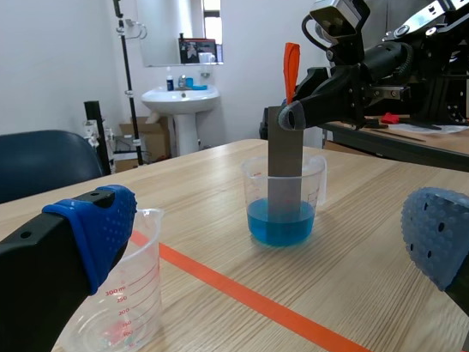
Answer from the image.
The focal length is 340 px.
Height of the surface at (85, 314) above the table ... 53 millimetres
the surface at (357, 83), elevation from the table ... 173 millimetres
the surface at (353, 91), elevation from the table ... 165 millimetres
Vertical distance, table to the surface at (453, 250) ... 148 millimetres
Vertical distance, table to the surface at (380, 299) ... 0 millimetres
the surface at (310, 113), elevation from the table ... 146 millimetres
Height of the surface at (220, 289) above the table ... 0 millimetres
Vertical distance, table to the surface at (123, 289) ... 65 millimetres
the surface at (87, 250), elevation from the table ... 147 millimetres
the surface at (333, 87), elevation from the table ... 170 millimetres
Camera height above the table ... 192 millimetres
